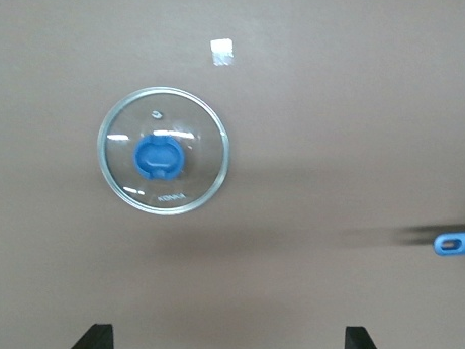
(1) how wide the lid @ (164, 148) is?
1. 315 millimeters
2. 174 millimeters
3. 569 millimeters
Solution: 2.
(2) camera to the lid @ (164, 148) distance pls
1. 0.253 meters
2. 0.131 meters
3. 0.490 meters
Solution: 3.
